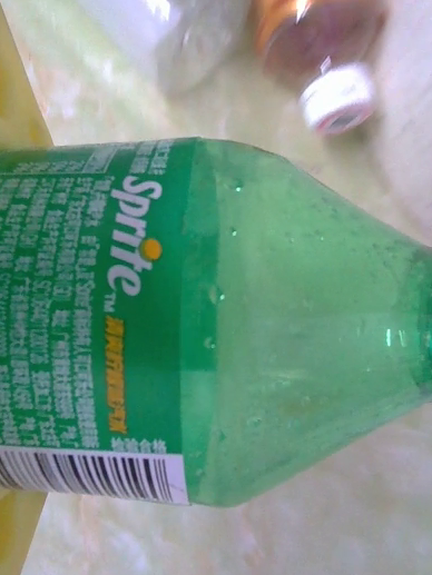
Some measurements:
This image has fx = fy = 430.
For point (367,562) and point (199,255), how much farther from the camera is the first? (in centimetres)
Point (367,562) is 15.2 cm farther back.
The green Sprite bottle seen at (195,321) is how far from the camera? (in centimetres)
Roughly 5.2 cm from the viewpoint.
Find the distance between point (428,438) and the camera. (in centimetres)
Roughly 21.8 cm from the viewpoint.
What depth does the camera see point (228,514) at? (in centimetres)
Point (228,514) sits about 19.9 cm away.
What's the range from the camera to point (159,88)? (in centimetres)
Maybe 22.5 cm.
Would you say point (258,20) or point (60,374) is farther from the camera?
Point (258,20) is the more distant one.
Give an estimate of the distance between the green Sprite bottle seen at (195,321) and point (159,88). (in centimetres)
approx 20.6 cm
